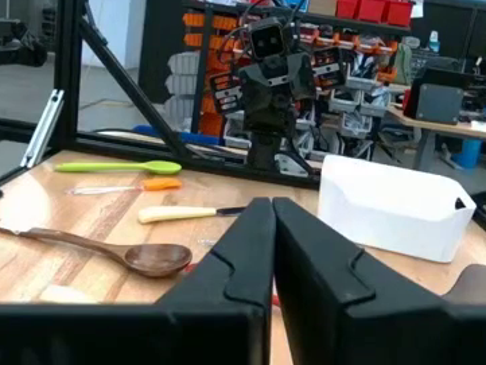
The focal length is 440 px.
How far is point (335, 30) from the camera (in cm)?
225.1
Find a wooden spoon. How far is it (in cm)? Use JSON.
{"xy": [151, 259], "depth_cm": 44.8}
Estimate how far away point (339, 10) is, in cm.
222.9
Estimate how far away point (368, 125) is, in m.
2.333
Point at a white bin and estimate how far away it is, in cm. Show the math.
Location: (381, 220)
Opposite edges: (321, 192), (466, 225)
Size in pixels = sqrt((466 - 321)**2 + (225 - 192)**2) = 149 px
Real size ~ 17.5 cm
Depth = focal length * real size / size in pixels = 440 * 17.5 / 149 = 51.7 cm
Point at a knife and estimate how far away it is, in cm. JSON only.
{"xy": [154, 213], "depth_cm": 57.0}
